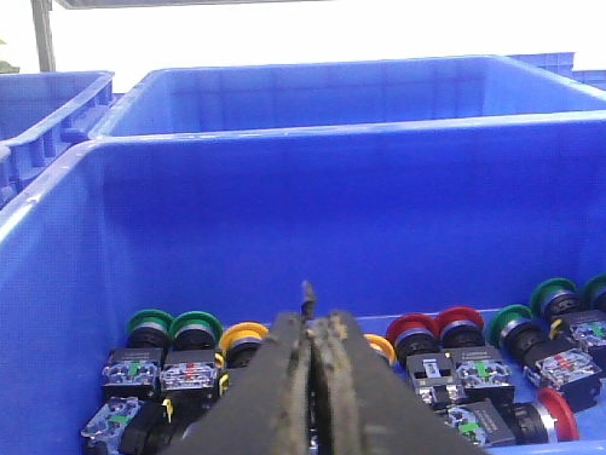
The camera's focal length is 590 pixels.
the spot at pixel (x=344, y=120) depth = 0.746 m
the spot at pixel (x=335, y=170) depth = 0.429 m
the spot at pixel (x=44, y=1) depth = 1.817 m
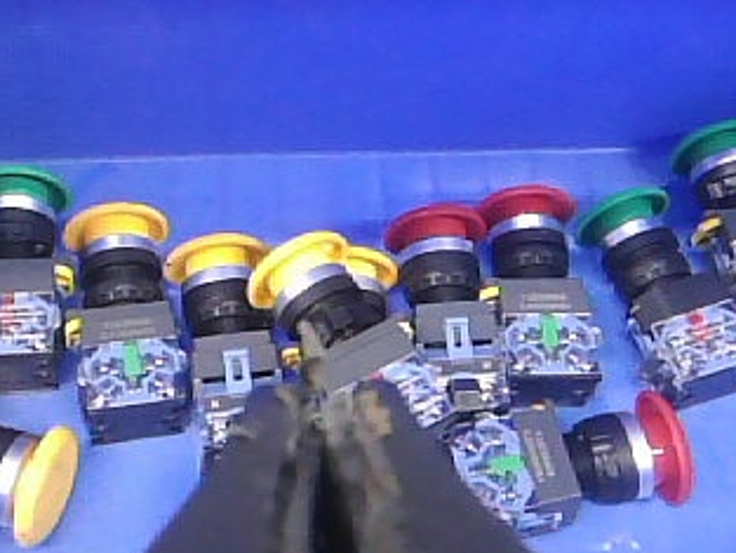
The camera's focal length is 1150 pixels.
the spot at pixel (x=255, y=198) depth = 0.456 m
the spot at pixel (x=603, y=485) depth = 0.385 m
the spot at pixel (x=114, y=389) depth = 0.379 m
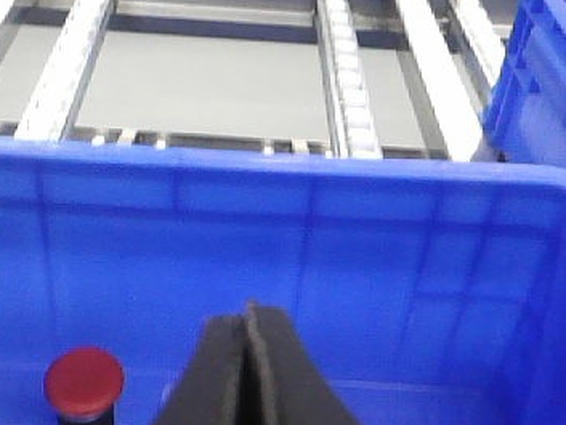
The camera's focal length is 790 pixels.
the spot at pixel (x=124, y=18) depth = 1.012 m
the spot at pixel (x=420, y=380) depth = 0.493 m
the spot at pixel (x=539, y=315) depth = 0.442 m
